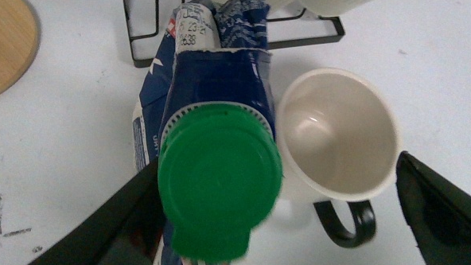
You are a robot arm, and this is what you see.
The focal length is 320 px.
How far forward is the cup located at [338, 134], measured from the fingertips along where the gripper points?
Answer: The cup located at [338, 134] is 6.2 in ahead.
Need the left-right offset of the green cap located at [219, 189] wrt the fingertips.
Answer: Something like 0.6 in left.
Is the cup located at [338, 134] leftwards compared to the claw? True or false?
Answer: false
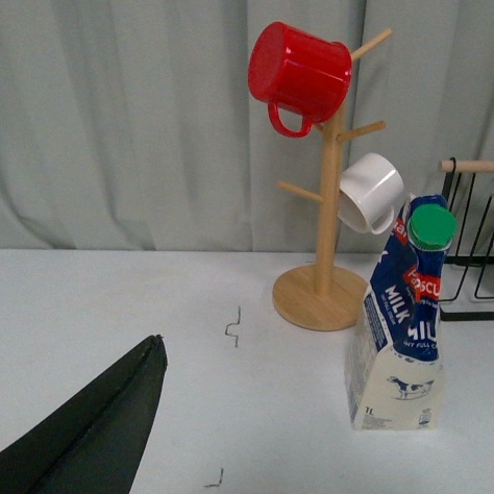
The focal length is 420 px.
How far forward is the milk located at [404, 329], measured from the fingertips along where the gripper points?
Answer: The milk located at [404, 329] is 6.3 in ahead.
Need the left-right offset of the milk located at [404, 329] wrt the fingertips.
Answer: Something like 3.0 in right.
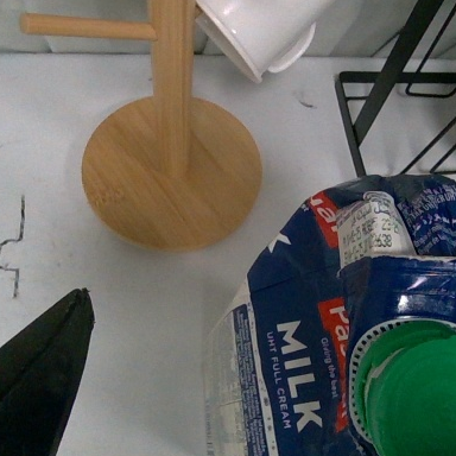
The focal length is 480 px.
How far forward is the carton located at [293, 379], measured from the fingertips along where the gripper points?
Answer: The carton located at [293, 379] is 1.6 in ahead.
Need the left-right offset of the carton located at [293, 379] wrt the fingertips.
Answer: Something like 0.5 in right.
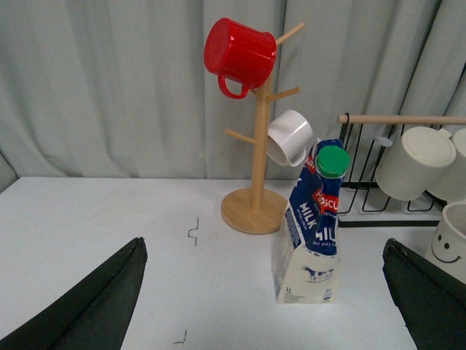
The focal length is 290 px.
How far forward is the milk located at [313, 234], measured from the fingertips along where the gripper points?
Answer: The milk located at [313, 234] is 6.3 in ahead.
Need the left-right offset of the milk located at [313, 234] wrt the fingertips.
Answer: Something like 3.0 in right.
